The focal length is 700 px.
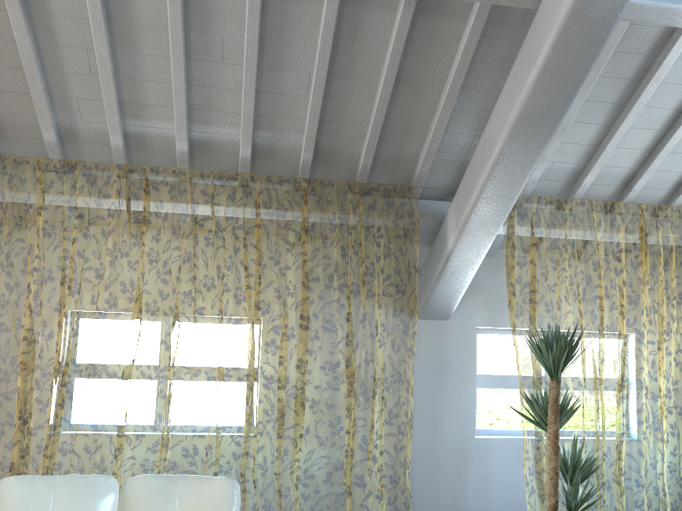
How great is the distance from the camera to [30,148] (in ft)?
15.9

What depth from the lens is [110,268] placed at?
34.8ft

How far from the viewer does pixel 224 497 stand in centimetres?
280

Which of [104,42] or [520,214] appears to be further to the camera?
[520,214]

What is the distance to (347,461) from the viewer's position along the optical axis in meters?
13.6

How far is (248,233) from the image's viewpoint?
35.9ft

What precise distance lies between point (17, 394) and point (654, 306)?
1022 cm

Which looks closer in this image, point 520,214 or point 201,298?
point 201,298

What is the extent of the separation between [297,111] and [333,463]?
22.3 feet

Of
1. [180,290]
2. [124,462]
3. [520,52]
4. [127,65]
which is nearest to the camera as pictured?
[520,52]

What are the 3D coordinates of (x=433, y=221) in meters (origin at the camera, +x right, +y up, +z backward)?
(0.70, 0.26, -5.24)

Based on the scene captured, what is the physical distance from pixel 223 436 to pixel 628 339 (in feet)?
22.0

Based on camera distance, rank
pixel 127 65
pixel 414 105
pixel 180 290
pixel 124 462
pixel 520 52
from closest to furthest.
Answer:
pixel 520 52, pixel 127 65, pixel 414 105, pixel 124 462, pixel 180 290

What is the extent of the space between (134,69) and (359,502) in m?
7.14

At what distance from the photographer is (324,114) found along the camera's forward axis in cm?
466

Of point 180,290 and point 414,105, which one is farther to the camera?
point 180,290

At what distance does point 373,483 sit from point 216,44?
7.24m

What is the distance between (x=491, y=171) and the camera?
432 cm

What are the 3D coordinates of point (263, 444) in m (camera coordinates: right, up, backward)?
(-1.11, -2.71, -9.95)

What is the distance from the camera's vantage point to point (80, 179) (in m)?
10.6

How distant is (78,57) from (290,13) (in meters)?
1.31

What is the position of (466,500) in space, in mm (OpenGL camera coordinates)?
(1034, -2026, -5696)

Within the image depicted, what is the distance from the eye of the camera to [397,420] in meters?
10.5
